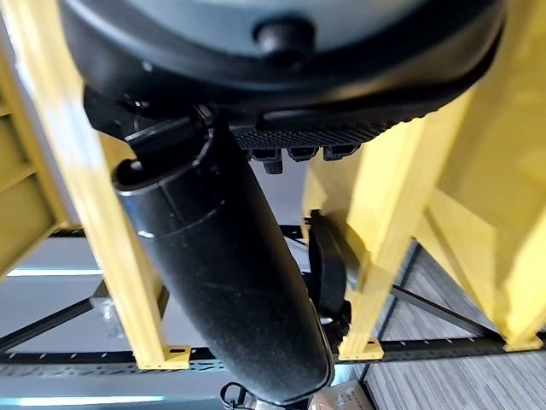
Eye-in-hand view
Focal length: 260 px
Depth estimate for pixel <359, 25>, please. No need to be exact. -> about 0.04 m
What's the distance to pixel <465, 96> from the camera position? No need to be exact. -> about 0.29 m
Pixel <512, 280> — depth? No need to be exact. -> about 0.56 m
